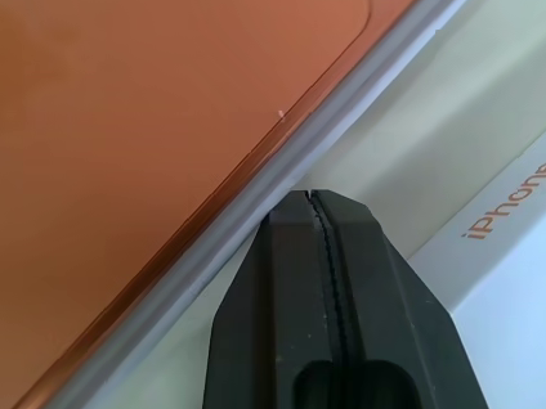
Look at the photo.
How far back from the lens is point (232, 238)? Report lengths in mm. Approximately 83 mm
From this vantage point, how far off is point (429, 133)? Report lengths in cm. Approximately 11.7 cm
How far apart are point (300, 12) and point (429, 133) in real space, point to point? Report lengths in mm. Approximately 48 mm
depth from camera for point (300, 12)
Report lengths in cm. Approximately 8.4 cm
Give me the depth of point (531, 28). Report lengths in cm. Approximately 12.8 cm
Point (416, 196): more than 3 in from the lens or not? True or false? True
